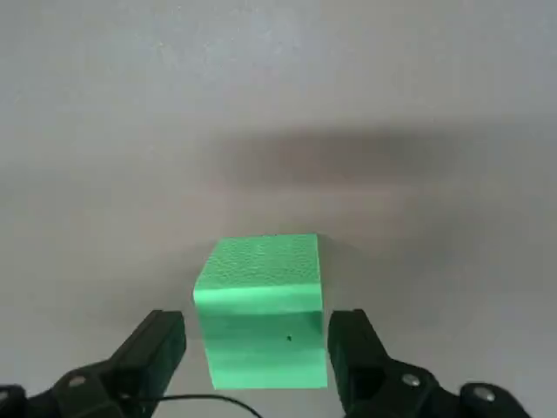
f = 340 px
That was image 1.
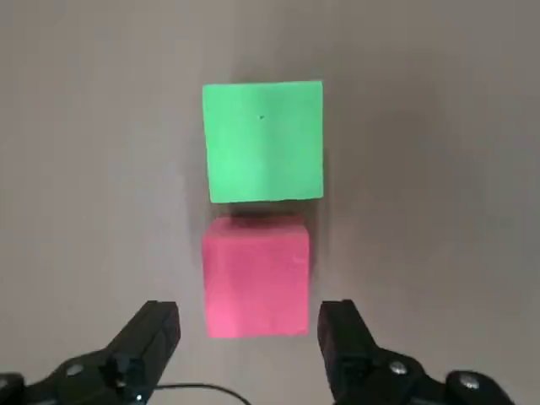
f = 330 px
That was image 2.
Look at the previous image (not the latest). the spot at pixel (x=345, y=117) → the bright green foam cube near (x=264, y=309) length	107 mm.
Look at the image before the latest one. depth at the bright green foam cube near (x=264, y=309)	157 mm.
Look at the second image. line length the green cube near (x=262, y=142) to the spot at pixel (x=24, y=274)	204 mm.
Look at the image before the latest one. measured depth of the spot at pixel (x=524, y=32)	162 mm.
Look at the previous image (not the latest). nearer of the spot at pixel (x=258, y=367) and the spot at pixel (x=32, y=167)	The spot at pixel (x=258, y=367).
